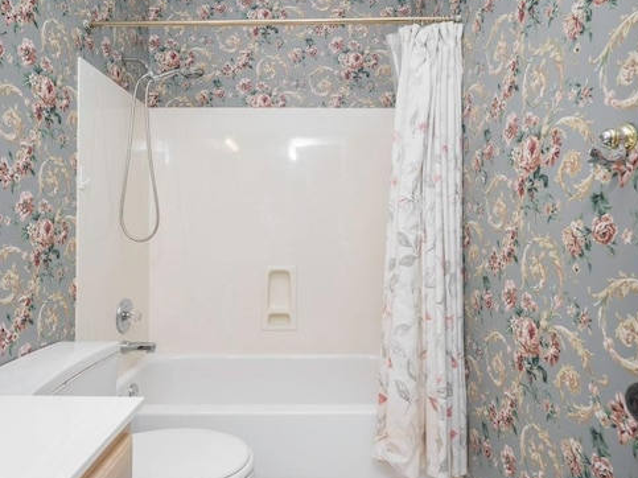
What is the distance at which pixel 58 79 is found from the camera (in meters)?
1.50

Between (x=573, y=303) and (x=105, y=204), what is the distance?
5.62 feet

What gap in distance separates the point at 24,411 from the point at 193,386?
1693mm

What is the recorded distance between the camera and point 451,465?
175 cm

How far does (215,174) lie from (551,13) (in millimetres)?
1711

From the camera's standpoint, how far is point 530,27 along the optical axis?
4.19 feet

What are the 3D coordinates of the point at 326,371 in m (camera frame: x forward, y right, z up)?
(2.42, 0.04, -0.70)

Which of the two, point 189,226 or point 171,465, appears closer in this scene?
point 171,465

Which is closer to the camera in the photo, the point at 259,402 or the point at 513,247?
the point at 513,247

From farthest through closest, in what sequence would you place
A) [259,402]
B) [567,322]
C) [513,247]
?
[259,402]
[513,247]
[567,322]

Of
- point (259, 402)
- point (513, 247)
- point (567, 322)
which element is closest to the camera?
point (567, 322)

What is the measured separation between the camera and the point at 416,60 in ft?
5.85

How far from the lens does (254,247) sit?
2452 mm

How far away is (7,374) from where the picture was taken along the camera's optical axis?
113 cm

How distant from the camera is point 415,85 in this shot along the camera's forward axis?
1771 millimetres

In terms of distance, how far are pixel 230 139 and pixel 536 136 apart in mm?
1612

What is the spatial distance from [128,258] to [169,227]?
34 centimetres

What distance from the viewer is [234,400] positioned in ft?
7.77

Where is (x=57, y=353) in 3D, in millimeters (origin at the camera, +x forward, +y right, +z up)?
(1334, -792, -346)

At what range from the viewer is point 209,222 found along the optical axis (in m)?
2.44

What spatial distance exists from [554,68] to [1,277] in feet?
5.12

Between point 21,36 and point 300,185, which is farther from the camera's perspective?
point 300,185

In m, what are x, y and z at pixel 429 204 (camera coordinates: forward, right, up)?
(1.73, 0.41, 0.13)
